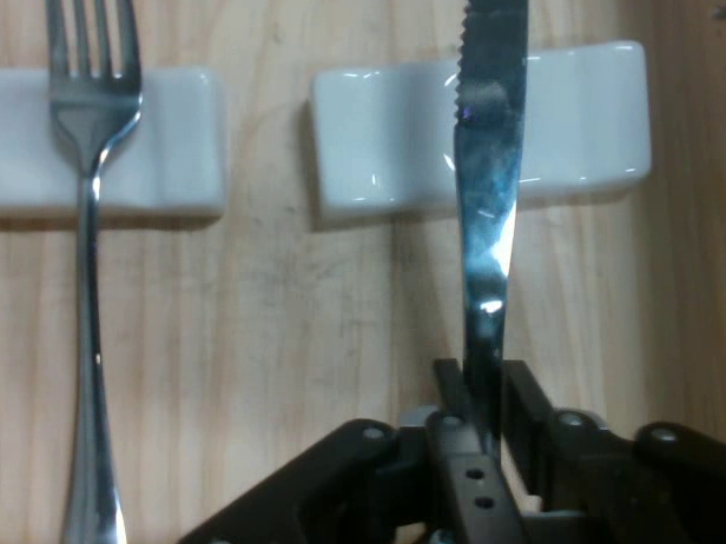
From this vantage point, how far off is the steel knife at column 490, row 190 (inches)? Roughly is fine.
7 inches
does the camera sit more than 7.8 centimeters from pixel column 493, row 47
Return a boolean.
true
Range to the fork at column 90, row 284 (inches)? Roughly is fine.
9 inches
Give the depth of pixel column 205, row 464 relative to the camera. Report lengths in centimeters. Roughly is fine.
23 centimeters
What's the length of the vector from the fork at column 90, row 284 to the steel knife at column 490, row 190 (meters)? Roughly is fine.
0.14 meters
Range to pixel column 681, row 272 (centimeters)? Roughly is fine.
24 centimeters
